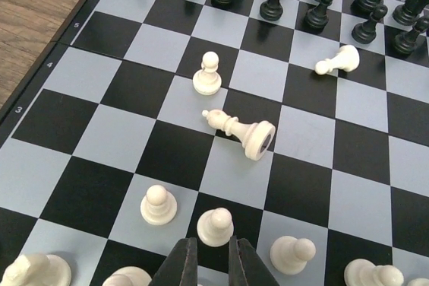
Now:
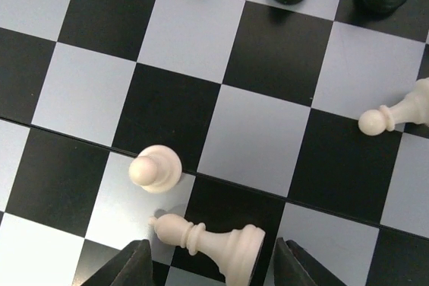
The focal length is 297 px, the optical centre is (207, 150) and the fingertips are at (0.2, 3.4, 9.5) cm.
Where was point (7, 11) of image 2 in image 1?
[111, 7]
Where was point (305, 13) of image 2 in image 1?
[280, 25]
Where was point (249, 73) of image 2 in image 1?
[254, 46]
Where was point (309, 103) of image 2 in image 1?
[287, 60]
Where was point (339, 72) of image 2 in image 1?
[300, 50]
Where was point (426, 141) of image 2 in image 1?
[349, 81]
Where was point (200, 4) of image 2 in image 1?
[224, 16]
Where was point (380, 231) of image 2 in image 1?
[336, 121]
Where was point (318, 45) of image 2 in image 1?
[288, 38]
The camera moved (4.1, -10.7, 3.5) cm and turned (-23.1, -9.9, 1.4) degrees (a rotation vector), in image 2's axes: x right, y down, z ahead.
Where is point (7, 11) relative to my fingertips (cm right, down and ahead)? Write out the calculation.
In image 1: (111, 7)
Lens distortion: small
Without the rotation = (111, 7) rotated by (23.1, 9.9, -1.4) degrees = (136, -172)
Parallax in y = -172 - 11 = -183 px
Pixels from centre = -172 - 150 = -322 px
Depth = (focal length * move down - pixels from centre * move ahead) / parallax = (297 * (-10.7) - (-322) * 3.5) / (-183) = (-3177.9 - (-1127)) / (-183) = -2050.9 / (-183) = 11.2 cm
Right of the camera: about -7.7 cm
Down from the camera: about -5.3 cm
Offset = (right, down, depth) - fingertips = (-7.7, -5.3, 11.2) - (0.2, 3.4, 9.5) = (-7.9, -8.7, 1.7) cm
If I closed now, would that point be between the fingertips? no
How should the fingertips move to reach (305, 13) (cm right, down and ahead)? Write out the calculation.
In image 1: (280, 25)
Lens distortion: small
Without the rotation = (280, 25) rotated by (23.1, 9.9, -1.4) degrees = (368, -180)
Parallax in y = -180 - 13 = -193 px
Pixels from centre = -180 - 150 = -330 px
Depth = (focal length * move down - pixels from centre * move ahead) / parallax = (297 * (-10.7) - (-330) * 3.5) / (-193) = (-3177.9 - (-1155)) / (-193) = -2022.9 / (-193) = 10.5 cm
Right of the camera = (x - centre x) * depth / focal length = (305 - 207) * 10.5 / 297 = 3.5 cm
Down from the camera = (y - centre y) * depth / focal length = (13 - 150) * 10.5 / 297 = -4.8 cm
Offset = (right, down, depth) - fingertips = (3.5, -4.8, 10.5) - (0.2, 3.4, 9.5) = (3.3, -8.2, 1.0) cm
If I closed now, would that point be between the fingertips? no
